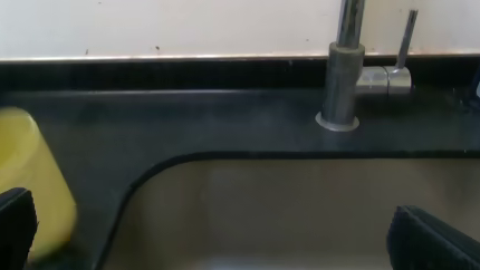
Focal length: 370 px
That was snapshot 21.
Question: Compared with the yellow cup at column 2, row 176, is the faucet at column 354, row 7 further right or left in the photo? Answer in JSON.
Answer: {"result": "right"}

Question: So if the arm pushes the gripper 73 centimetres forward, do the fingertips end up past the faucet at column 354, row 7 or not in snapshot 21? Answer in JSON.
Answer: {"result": true}

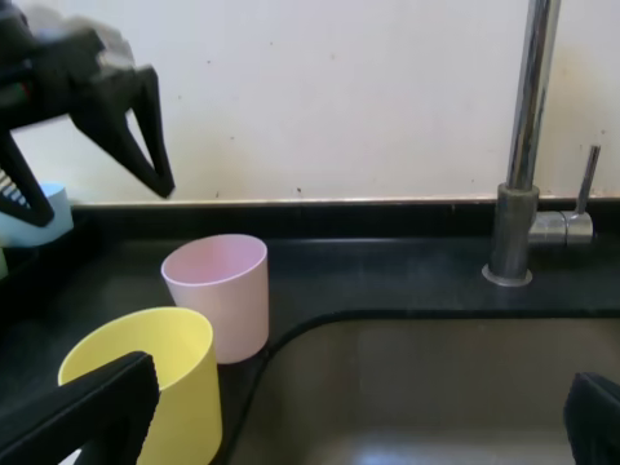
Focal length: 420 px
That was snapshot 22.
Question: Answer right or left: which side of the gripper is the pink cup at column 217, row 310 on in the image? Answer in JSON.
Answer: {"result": "left"}

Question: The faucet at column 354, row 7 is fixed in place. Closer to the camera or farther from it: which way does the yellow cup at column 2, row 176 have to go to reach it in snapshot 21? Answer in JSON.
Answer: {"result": "farther"}

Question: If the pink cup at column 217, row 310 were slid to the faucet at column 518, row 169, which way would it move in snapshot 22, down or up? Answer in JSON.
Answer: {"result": "up"}

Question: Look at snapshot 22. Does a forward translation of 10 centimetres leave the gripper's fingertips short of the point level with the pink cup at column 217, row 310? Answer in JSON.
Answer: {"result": true}

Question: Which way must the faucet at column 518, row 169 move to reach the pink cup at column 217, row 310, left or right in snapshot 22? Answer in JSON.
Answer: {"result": "left"}

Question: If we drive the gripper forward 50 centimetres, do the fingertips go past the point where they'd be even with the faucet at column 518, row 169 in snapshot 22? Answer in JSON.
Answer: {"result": true}

